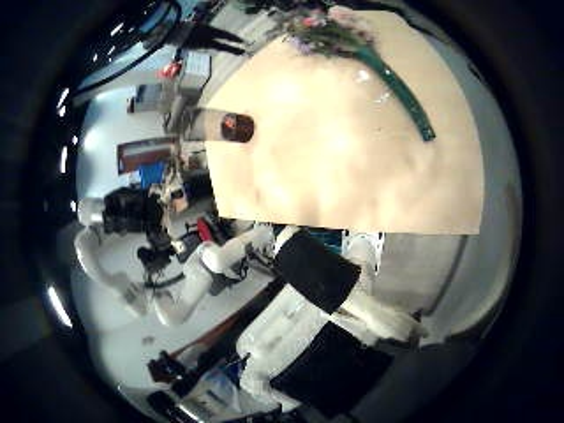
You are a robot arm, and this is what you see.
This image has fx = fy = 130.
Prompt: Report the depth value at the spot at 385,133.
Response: The spot at 385,133 sits about 23.0 centimetres away.

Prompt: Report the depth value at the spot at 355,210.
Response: The spot at 355,210 sits about 33.3 centimetres away.

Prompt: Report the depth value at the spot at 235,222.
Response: The spot at 235,222 sits about 220.4 centimetres away.

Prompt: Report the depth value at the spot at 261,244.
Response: The spot at 261,244 sits about 61.9 centimetres away.

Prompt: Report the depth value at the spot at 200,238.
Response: The spot at 200,238 sits about 212.1 centimetres away.

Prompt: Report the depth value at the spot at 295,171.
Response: The spot at 295,171 sits about 42.0 centimetres away.

